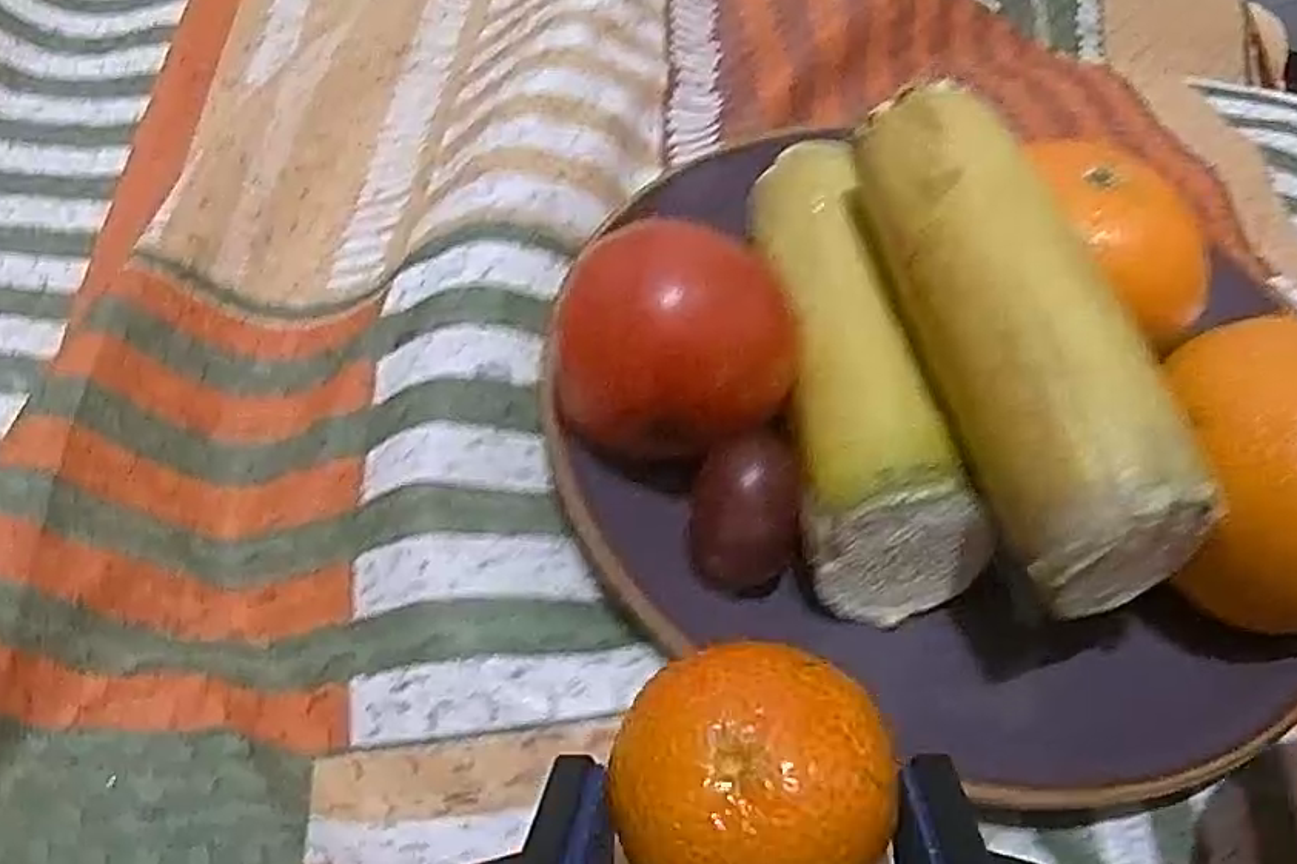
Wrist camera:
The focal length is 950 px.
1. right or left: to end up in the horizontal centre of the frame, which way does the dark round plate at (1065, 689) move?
left
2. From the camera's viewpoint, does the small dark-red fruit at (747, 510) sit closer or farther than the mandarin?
farther
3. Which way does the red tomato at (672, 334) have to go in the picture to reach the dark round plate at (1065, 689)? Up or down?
down
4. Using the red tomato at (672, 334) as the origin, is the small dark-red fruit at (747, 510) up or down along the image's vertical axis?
down
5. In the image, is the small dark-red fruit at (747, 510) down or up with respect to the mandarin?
up
